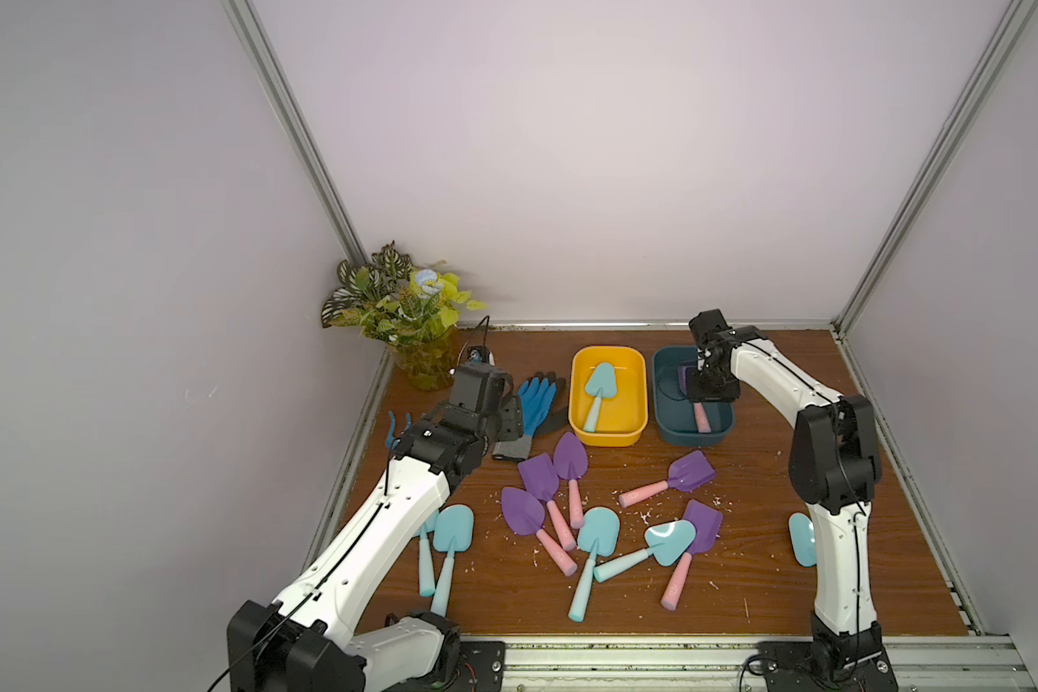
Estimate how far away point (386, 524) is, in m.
0.469
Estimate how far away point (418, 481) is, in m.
0.505
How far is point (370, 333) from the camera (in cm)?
96.9
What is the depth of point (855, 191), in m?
0.993
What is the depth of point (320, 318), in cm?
95.4
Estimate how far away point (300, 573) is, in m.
0.893
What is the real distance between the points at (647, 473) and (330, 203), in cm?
84.8
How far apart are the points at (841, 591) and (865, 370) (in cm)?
73.3
